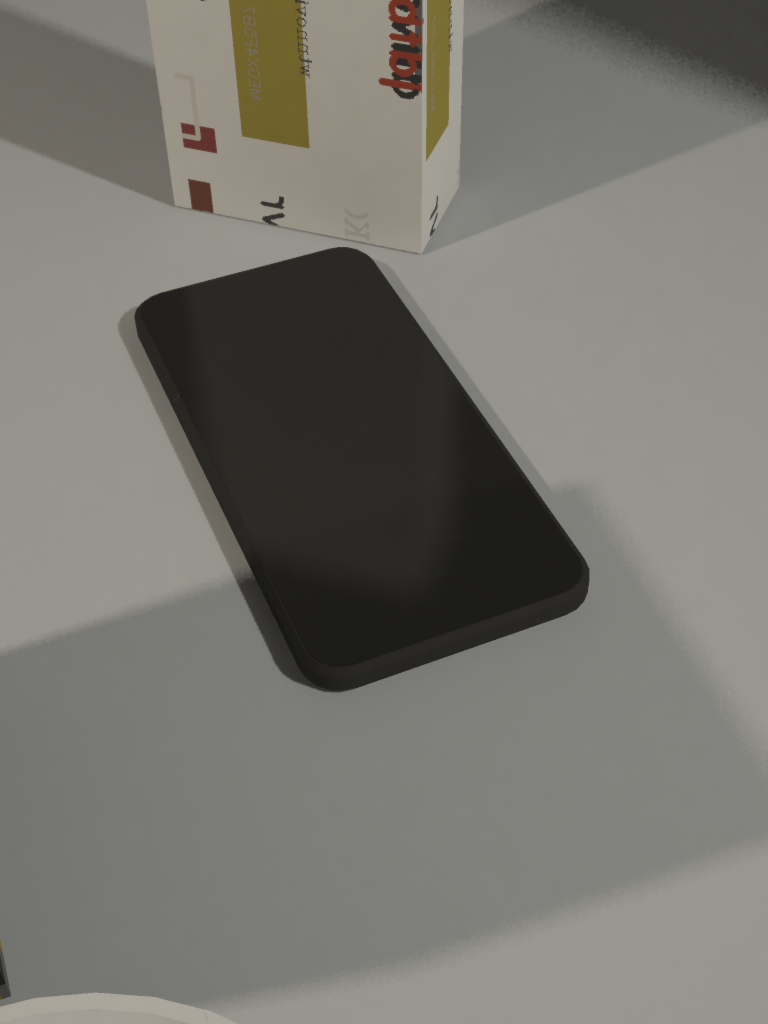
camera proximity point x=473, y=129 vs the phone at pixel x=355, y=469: the phone at pixel x=355, y=469
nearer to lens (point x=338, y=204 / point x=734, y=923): point x=734, y=923
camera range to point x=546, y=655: 343 millimetres
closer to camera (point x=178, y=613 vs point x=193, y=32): point x=178, y=613
